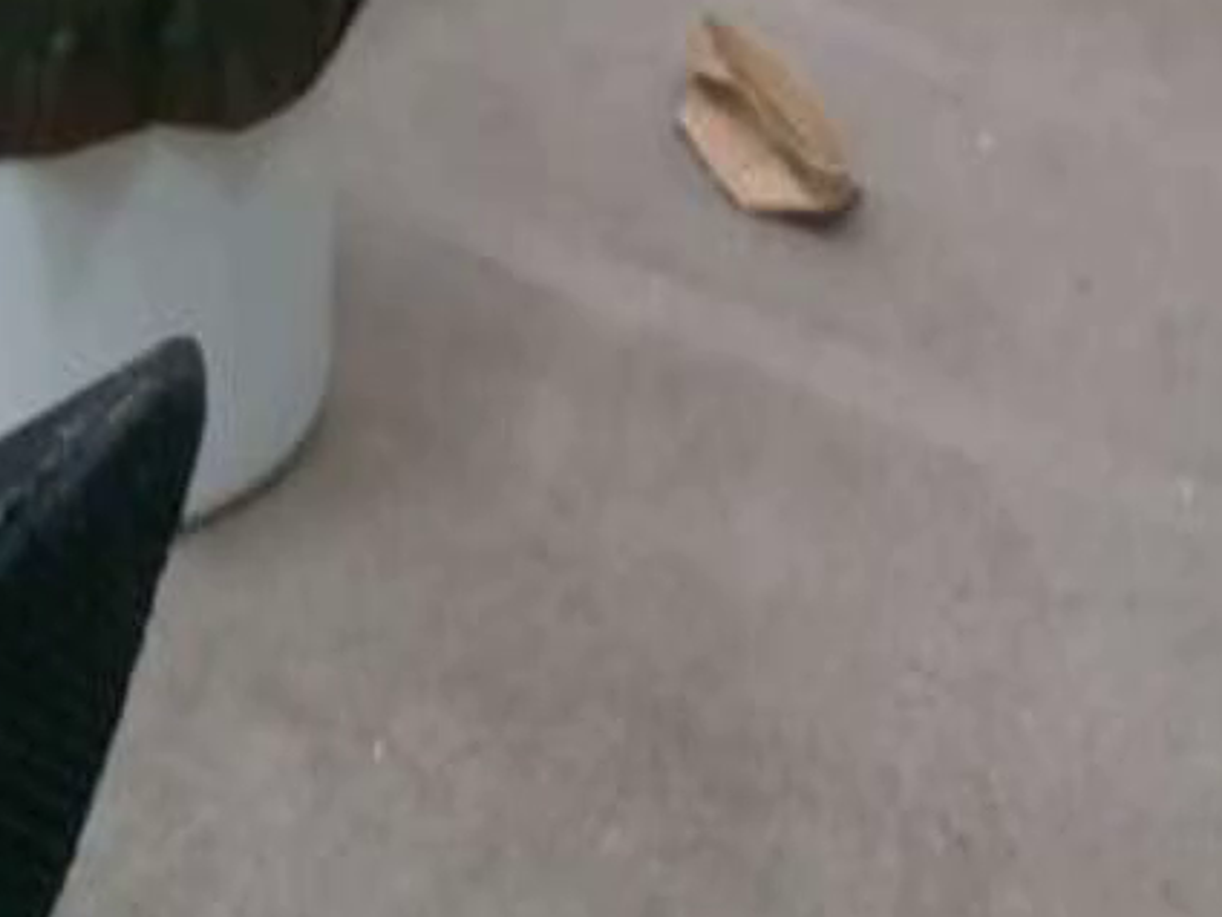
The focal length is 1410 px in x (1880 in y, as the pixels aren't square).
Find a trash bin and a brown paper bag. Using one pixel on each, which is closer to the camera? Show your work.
Trash bin: pixel (67, 44), depth ≈ 54.4 cm
Brown paper bag: pixel (768, 125), depth ≈ 99.4 cm
Compare the depths: 54.4 < 99.4
Closer to the camera: trash bin
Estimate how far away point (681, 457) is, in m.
0.715
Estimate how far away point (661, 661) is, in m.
0.607
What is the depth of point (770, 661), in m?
0.614
